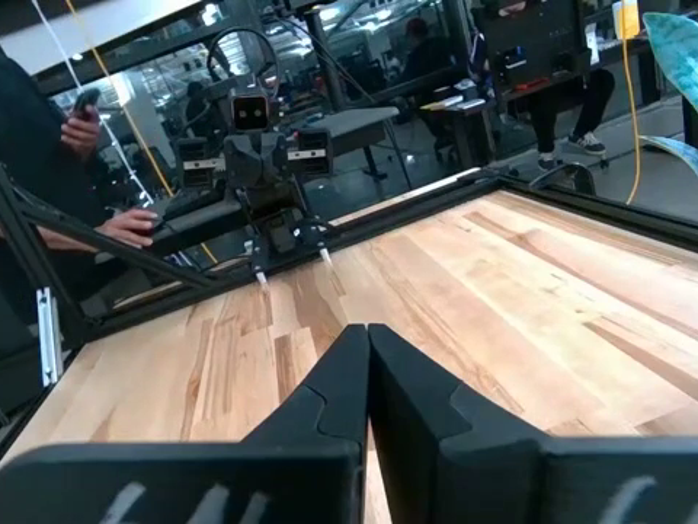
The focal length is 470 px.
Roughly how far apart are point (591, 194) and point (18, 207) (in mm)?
792

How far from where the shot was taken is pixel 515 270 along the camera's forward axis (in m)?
0.527

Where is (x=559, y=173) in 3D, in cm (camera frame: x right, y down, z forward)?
(29.6, -12.4, 68.1)

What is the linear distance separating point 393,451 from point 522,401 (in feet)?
0.973

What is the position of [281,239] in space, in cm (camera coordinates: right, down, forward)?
(-10.9, -3.6, 75.4)

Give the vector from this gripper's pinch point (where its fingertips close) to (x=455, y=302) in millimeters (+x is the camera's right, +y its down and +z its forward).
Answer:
(106, 23, 392)

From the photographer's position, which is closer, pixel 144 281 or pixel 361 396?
pixel 361 396

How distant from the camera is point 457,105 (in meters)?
2.543

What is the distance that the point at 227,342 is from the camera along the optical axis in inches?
22.85

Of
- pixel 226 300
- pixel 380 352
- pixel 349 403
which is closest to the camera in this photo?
pixel 349 403

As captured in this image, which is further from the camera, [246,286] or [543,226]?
[246,286]

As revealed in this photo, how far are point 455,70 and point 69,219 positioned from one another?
10.173 feet

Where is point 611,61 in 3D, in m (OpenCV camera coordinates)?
(1.356, -1.037, 2.501)

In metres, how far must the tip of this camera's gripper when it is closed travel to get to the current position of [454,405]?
0.043

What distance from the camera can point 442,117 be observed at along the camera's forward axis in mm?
2750

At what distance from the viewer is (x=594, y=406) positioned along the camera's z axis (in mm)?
320

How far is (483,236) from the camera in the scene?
0.639m

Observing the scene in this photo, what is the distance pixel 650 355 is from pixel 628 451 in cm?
37.1

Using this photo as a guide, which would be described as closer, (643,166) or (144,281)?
(144,281)

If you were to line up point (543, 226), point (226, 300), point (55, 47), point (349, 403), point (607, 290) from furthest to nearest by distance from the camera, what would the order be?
point (55, 47)
point (226, 300)
point (543, 226)
point (607, 290)
point (349, 403)

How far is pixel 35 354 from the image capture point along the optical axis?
735 millimetres

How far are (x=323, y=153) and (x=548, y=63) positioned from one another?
2.154 metres

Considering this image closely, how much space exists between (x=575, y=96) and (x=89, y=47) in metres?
3.011

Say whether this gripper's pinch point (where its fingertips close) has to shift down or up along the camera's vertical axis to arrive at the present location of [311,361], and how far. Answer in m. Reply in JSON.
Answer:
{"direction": "down", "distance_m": 0.083}

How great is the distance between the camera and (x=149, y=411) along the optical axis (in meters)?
0.485

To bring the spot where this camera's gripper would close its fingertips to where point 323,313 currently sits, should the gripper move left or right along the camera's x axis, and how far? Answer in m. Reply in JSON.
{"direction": "left", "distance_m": 0.037}

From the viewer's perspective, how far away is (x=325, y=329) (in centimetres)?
53.5
